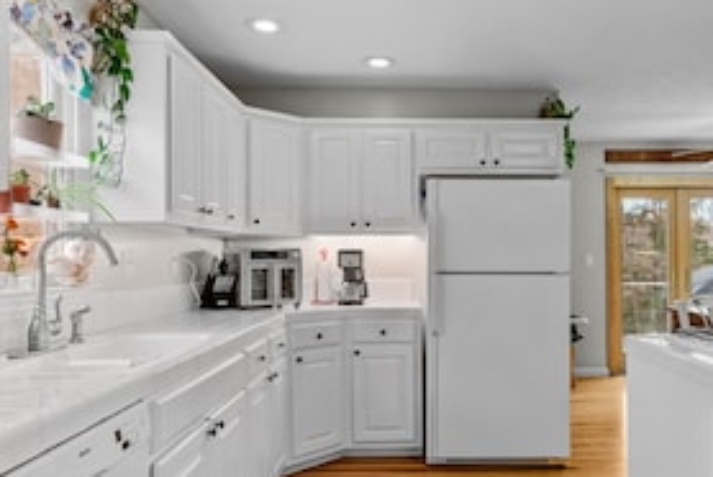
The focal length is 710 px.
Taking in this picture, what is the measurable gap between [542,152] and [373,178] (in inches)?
43.2

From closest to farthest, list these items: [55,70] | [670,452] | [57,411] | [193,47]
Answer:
[57,411], [670,452], [55,70], [193,47]

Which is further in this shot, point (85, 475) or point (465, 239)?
point (465, 239)

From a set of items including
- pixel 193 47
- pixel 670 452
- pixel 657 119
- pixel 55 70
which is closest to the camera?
pixel 670 452

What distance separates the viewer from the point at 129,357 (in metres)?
2.23

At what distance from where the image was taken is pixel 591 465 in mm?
4053

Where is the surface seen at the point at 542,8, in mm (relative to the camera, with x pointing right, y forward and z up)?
(886, 3259, 1079)

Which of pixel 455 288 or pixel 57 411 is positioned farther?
pixel 455 288

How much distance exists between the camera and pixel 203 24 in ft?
11.9

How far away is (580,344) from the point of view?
6.97 metres

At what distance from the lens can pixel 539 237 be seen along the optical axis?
4074 mm

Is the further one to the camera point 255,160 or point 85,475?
point 255,160

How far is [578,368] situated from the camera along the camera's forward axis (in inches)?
273

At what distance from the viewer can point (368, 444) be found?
4.29m

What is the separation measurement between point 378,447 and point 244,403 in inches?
66.3

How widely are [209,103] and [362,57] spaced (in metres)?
1.06

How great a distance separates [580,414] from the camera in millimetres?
5382

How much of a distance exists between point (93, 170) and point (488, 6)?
6.08 feet

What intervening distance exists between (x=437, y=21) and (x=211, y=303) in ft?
6.59

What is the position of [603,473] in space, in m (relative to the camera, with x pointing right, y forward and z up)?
(1.41, 3.89, -1.33)

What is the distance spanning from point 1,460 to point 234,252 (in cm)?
327

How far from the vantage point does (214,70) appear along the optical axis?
4.55m

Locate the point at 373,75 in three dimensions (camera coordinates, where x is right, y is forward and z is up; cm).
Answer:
(13, 454, 104)
